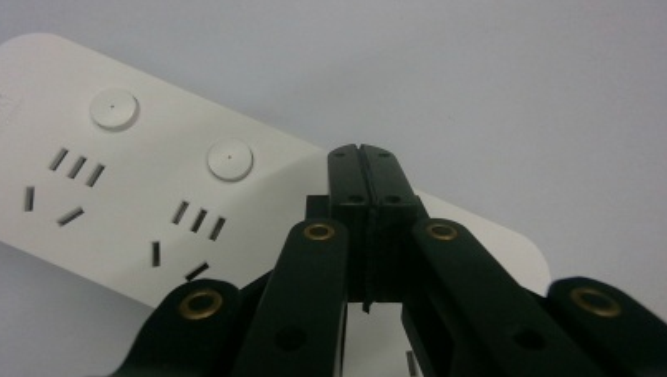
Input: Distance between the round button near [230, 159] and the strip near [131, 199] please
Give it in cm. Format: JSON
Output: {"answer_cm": 3.3}
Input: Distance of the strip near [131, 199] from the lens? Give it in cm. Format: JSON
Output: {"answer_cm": 11.4}
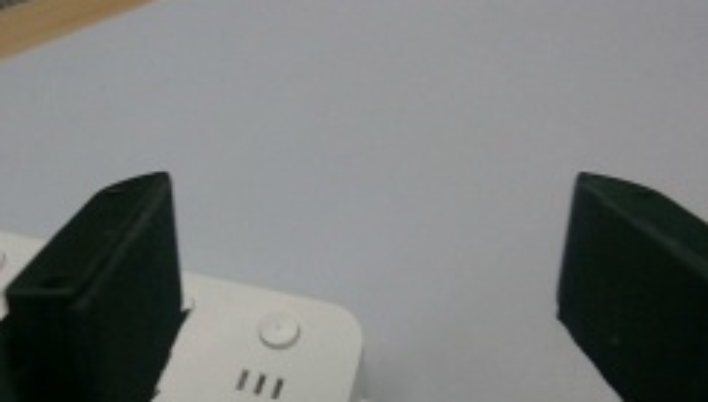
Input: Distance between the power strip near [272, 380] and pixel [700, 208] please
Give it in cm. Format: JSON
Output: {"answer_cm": 22.6}
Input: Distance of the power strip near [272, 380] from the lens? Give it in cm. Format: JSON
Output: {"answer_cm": 21.8}
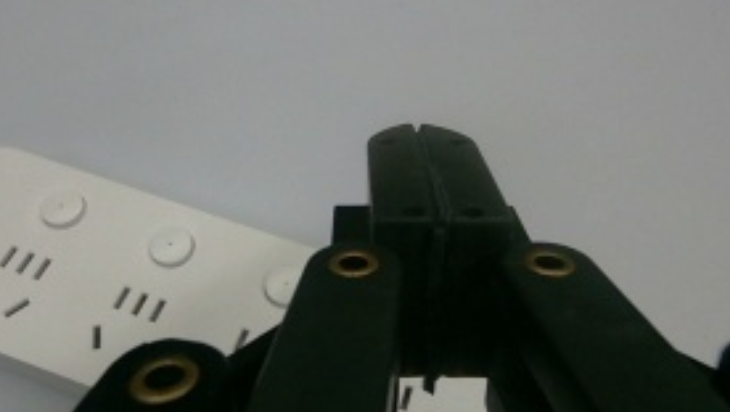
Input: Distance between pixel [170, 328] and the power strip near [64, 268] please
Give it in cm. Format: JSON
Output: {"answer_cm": 4.3}
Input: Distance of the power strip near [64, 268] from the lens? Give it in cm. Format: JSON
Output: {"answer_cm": 19.5}
